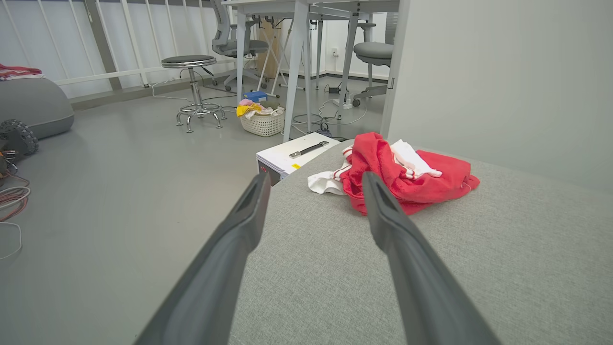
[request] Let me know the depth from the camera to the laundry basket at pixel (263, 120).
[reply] Roughly 1405 millimeters
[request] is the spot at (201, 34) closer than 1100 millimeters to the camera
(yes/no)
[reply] No
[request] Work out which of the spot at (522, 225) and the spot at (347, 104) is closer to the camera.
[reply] The spot at (522, 225)
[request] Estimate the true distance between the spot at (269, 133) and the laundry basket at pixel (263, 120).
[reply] Roughly 102 millimeters
